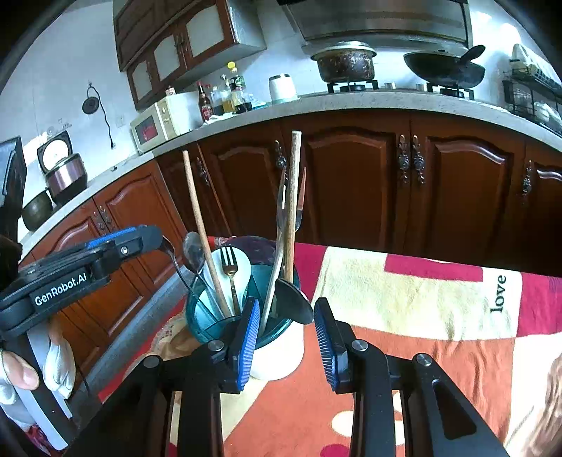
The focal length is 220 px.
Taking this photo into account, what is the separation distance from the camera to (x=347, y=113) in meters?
0.500

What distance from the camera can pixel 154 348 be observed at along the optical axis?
12.11 inches

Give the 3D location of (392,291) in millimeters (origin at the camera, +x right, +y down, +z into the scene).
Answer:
(151, 58, 270)

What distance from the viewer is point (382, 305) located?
270 millimetres

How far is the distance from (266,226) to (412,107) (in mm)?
725

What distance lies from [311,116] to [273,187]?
0.309 meters

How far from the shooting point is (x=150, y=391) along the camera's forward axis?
2.09 inches

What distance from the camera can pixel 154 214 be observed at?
104.2 centimetres

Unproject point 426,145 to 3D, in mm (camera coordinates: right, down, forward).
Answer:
(395, -285, 447)

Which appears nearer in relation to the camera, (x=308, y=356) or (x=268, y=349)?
(x=268, y=349)

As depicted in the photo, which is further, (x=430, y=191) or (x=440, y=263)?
(x=430, y=191)

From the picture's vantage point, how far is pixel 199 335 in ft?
0.593

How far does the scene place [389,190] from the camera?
592 millimetres

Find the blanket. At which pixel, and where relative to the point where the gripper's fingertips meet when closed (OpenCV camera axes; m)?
(404, 298), offset (0.166, 0.030, 0.130)

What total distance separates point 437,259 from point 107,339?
1.610 metres

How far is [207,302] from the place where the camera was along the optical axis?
9.02 inches

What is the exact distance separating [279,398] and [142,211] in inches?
44.43

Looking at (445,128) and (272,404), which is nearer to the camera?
(272,404)
